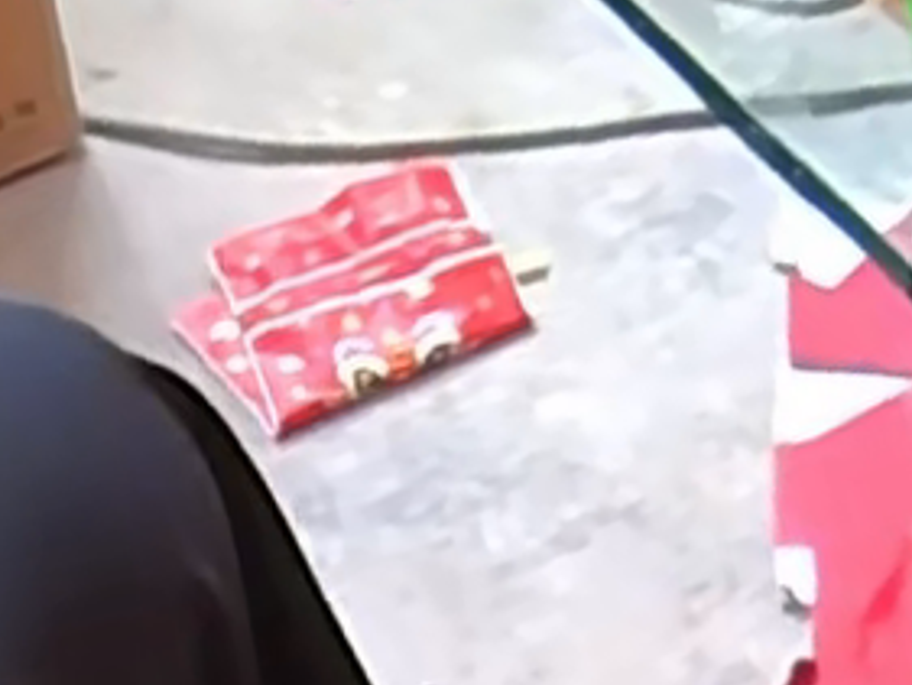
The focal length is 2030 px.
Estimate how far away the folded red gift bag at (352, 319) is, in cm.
104.9
